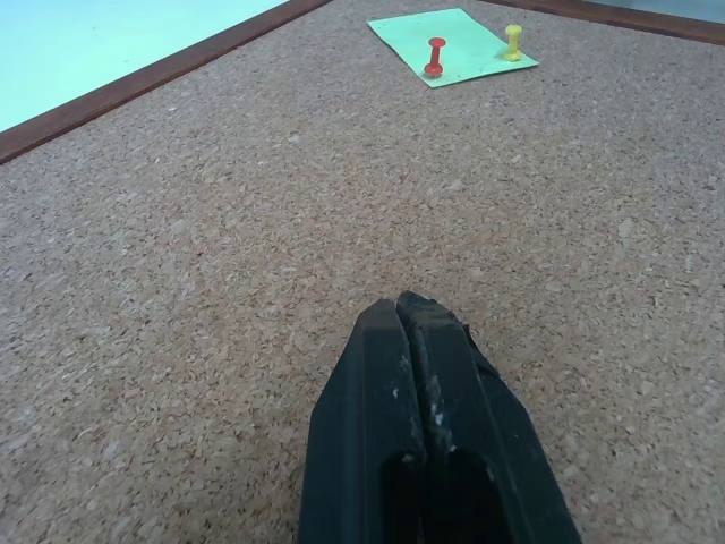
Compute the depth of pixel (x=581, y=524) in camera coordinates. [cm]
It's roughly 8.0 cm from the lens.
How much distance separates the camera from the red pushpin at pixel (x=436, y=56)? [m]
0.180 m.
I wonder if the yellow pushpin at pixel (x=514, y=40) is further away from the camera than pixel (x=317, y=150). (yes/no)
yes
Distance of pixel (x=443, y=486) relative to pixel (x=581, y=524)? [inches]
Estimated: 1.5 in.
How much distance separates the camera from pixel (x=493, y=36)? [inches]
It's 8.3 in away.
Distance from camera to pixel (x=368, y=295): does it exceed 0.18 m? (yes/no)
no
